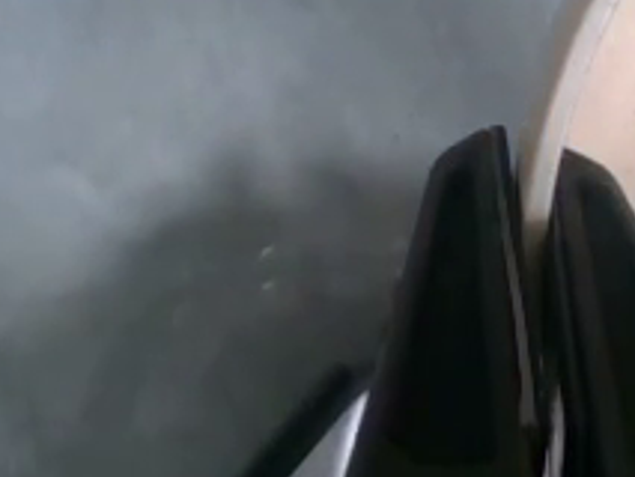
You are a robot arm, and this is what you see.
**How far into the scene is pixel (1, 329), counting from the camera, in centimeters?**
about 70.3 centimeters

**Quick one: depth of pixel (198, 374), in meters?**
about 0.734 meters

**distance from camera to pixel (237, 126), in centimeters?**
about 71.7 centimeters

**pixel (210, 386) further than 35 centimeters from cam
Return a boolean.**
true

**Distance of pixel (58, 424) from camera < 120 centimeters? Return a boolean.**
true

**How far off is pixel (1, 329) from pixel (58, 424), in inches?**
about 3.1 inches

